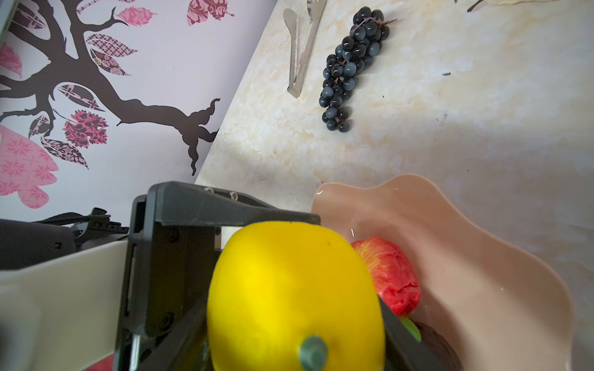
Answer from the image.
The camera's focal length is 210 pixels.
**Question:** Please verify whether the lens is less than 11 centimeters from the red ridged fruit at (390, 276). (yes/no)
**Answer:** No.

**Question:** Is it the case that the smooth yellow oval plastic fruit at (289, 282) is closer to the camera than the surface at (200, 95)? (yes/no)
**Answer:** Yes.

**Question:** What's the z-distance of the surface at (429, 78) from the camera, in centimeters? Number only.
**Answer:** 27.1

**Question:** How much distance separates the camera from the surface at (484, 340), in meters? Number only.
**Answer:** 0.163

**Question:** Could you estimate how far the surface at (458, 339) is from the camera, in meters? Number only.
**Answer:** 0.178

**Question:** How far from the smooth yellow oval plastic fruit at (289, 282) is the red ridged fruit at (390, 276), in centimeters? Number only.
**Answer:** 14.7

